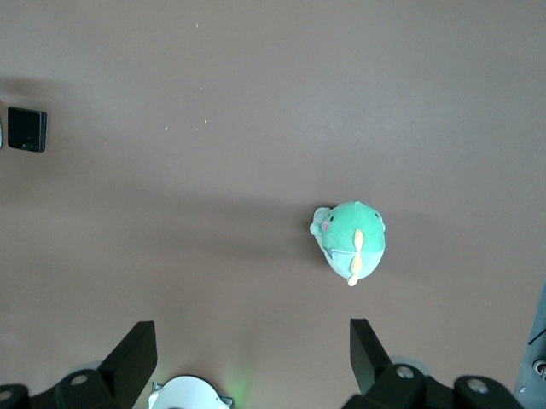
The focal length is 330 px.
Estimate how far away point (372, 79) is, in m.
0.609
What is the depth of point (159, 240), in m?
0.697
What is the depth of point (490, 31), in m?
0.578
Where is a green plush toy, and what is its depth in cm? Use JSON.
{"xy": [347, 232], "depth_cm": 47.5}
